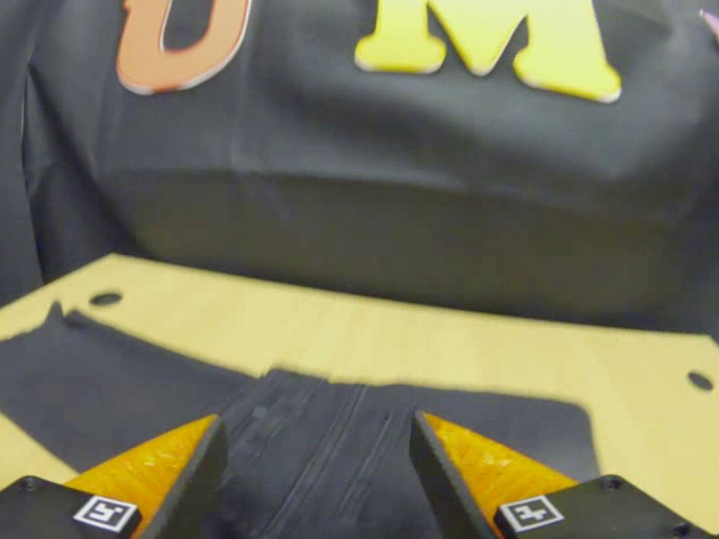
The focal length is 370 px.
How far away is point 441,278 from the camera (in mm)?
553

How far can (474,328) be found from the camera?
530mm

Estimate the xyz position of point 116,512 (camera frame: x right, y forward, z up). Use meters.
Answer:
(-0.057, 0.055, -0.068)

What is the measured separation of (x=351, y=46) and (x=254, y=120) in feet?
0.650

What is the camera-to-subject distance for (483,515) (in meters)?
0.073

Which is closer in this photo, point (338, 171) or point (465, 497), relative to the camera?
point (465, 497)

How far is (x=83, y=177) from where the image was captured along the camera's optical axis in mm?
576

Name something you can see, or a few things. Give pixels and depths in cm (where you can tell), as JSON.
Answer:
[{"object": "bench", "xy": [387, 340], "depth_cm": 48.5}, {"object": "dark grey denim jeans", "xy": [318, 471]}]

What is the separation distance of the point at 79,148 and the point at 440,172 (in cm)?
69.0

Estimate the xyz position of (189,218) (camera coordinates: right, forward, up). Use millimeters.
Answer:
(-295, 584, 104)

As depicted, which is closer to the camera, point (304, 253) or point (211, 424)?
point (211, 424)

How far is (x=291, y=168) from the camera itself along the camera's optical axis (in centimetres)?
51.3

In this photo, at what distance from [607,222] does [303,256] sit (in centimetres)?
49.1

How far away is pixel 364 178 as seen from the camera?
0.502m

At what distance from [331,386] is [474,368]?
0.614 ft

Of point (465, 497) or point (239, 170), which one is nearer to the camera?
point (465, 497)

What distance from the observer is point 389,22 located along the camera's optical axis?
42.5 cm

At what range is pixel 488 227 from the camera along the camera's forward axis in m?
0.506
